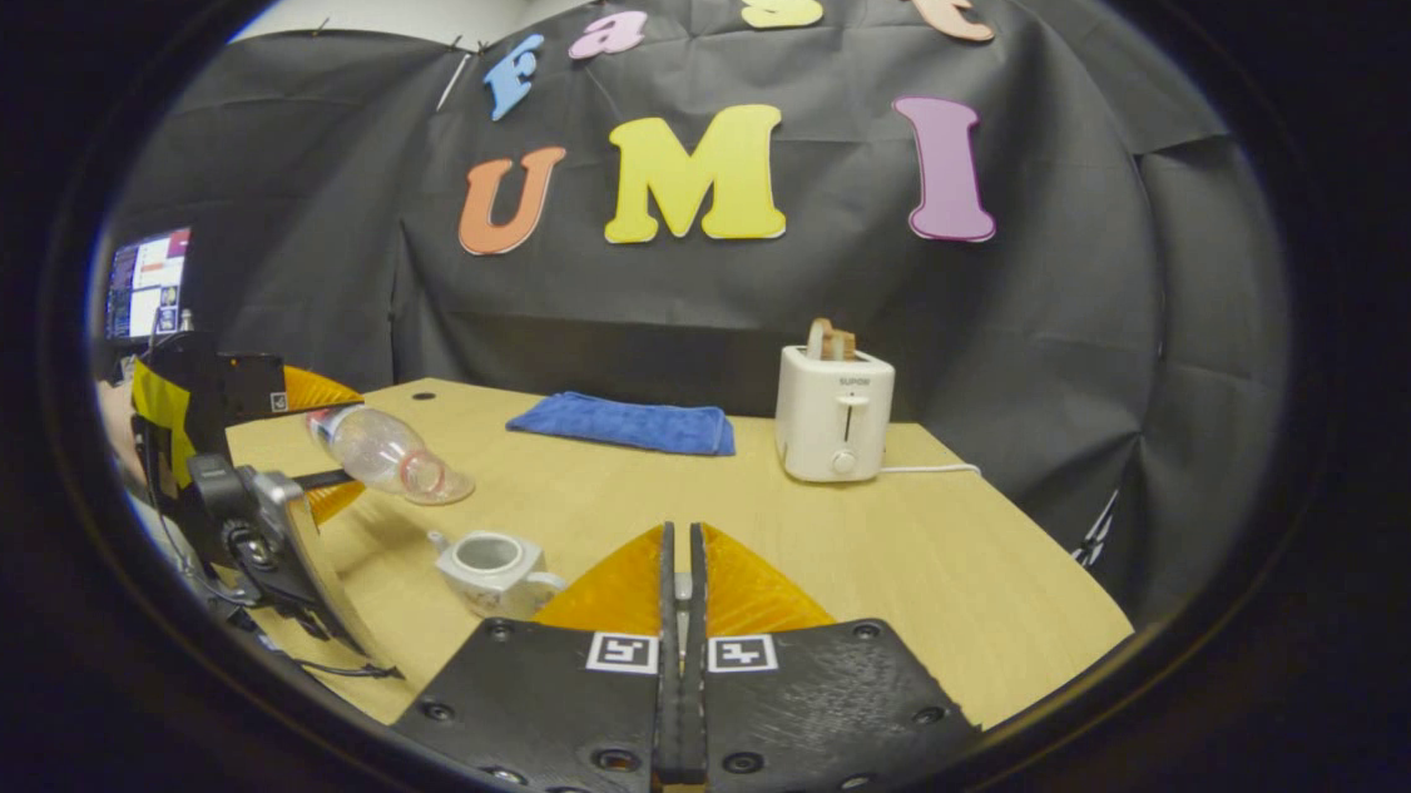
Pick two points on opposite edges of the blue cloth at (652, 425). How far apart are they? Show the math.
Physical size ≈ 35.3 cm
Endpoints: (525, 412), (732, 434)
Size in pixels = √((732 - 525)² + (434 - 412)²) = 208 px
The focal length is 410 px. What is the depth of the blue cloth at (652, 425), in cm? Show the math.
Depth = focal length × physical size / size in pixels = 410 × 35.3 / 208 = 69.6 cm
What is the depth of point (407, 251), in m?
1.047
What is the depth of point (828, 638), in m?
0.067
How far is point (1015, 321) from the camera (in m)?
0.523
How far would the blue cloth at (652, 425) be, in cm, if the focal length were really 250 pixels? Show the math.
Depth = focal length × physical size / size in pixels = 250 × 35.3 / 208 = 42.4 cm
